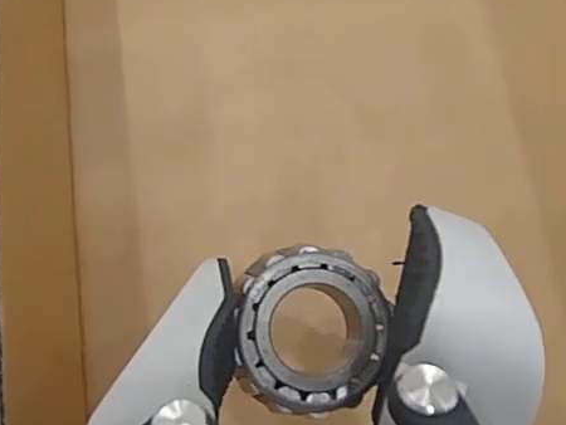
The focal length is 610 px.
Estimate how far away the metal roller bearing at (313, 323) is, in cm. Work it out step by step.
Actual size ≈ 3.3 cm
Opposite edges: (310, 414), (316, 247)
Apparent size = sqrt((316 - 310)^2 + (414 - 247)^2) = 167 px
Distance from the camera = focal length * actual size / apparent size = 610 * 3.3 / 167 = 12.1 cm
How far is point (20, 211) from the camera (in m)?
0.153
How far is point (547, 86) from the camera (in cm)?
22.1
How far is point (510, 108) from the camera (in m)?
0.218
